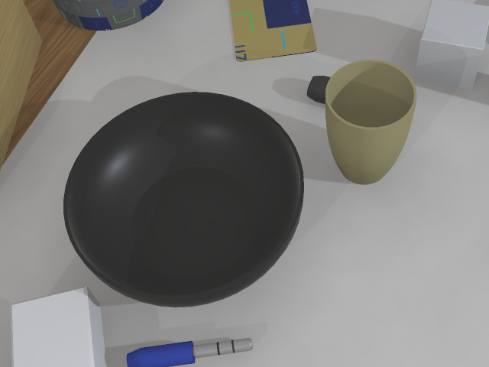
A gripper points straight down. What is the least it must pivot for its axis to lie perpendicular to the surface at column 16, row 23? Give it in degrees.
90
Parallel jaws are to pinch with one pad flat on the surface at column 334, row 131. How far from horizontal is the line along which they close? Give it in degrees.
2
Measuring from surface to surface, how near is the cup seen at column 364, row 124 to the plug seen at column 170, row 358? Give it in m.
0.11
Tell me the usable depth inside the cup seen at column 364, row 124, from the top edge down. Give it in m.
0.06
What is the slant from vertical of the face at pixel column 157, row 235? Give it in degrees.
90
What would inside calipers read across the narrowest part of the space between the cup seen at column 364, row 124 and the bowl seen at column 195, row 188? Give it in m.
0.02
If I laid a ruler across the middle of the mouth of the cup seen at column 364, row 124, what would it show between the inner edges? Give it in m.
0.04
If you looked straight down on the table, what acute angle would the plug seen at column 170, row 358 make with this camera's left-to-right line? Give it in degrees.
6
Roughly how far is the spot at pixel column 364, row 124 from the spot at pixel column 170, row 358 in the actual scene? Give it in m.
0.17
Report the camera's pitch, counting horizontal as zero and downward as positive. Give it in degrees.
57
